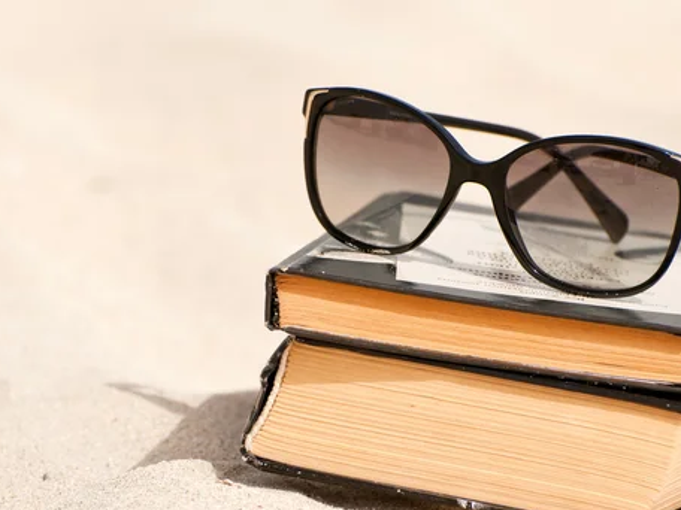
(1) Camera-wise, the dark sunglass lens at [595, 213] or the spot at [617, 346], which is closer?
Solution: the spot at [617, 346]
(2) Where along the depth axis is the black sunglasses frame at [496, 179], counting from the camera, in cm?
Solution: approximately 54.1 centimeters
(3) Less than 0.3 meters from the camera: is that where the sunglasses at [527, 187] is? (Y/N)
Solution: N
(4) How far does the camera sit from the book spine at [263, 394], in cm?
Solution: approximately 52.5 centimeters
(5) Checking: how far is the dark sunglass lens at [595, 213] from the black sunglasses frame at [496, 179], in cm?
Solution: approximately 4.7 centimeters
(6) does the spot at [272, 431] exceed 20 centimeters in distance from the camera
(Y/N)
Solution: Y
